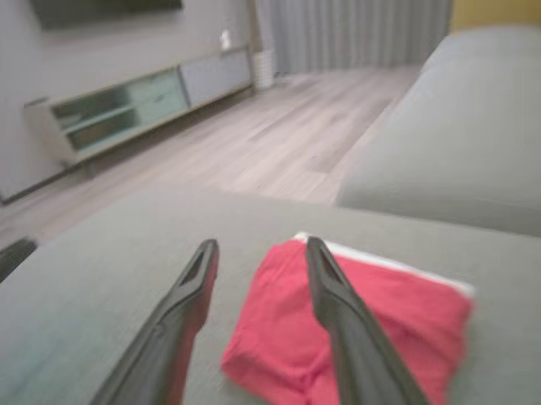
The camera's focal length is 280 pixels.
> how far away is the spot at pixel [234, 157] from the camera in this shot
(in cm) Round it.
169 centimetres
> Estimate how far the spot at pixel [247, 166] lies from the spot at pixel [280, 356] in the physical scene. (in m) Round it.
1.40 metres
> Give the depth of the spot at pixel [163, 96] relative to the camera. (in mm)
2166 millimetres
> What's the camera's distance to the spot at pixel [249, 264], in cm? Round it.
32 centimetres
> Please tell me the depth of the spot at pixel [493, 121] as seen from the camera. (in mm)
586 millimetres
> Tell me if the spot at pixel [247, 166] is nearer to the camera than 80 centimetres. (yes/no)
no
